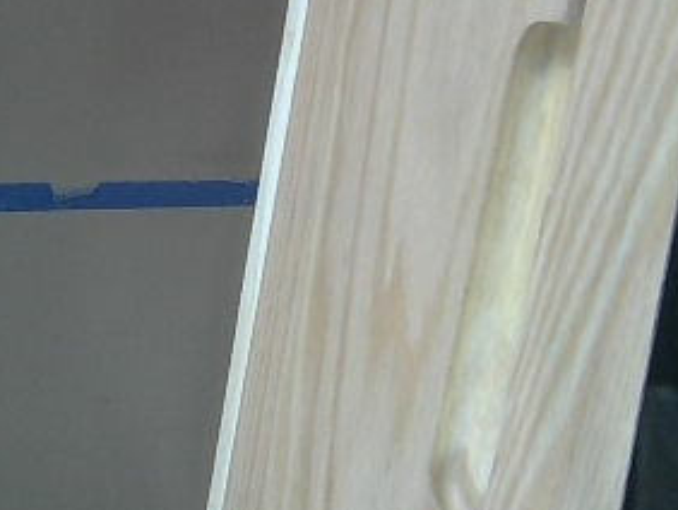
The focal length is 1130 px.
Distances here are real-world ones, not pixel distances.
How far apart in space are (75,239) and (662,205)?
0.734ft

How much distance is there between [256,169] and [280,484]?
111mm

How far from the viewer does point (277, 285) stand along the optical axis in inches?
15.32

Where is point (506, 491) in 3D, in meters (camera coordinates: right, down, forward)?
(0.037, 0.053, 0.264)

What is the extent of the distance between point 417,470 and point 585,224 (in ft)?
0.293

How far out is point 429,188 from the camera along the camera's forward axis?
301 millimetres

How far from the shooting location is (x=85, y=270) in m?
0.391

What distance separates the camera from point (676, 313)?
0.172 meters

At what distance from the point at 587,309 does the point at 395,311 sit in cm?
8.1

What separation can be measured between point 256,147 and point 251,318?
0.062 meters

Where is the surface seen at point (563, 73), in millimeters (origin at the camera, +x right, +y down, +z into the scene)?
(50, -40, 254)

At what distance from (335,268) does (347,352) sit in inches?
1.05

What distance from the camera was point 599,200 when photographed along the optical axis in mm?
239

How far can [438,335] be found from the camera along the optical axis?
0.966 ft

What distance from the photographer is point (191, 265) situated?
0.407 meters

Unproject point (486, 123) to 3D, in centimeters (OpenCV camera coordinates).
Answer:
(3.6, -3.2, 27.9)

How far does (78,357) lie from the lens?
0.399m

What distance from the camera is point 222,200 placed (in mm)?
405
